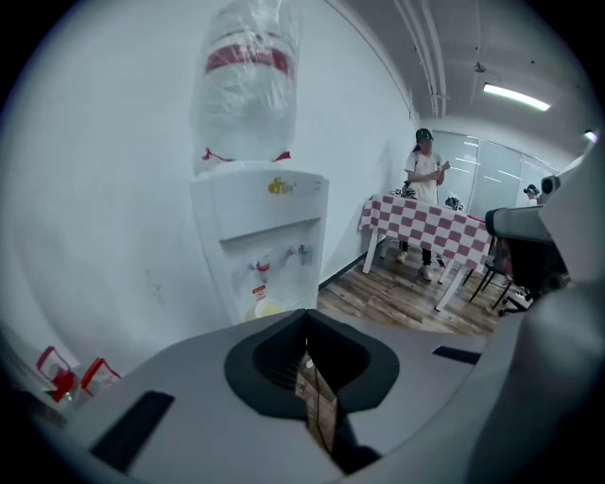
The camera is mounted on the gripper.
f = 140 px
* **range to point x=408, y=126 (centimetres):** 133.5
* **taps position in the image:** x=257, y=267
